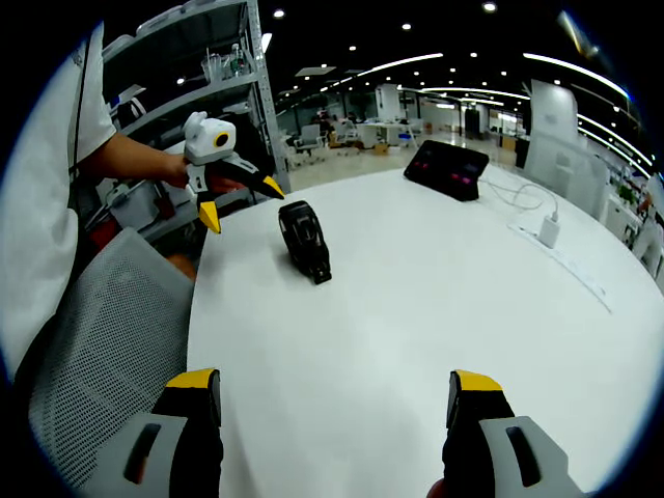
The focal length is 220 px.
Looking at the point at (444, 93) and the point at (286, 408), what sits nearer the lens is the point at (286, 408).
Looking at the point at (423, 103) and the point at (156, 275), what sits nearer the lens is the point at (156, 275).
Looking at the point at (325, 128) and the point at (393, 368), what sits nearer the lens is the point at (393, 368).
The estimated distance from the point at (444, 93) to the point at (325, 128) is 3.48 meters.
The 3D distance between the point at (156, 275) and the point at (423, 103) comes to 6.53 meters.
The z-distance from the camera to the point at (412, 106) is 4.52 meters.
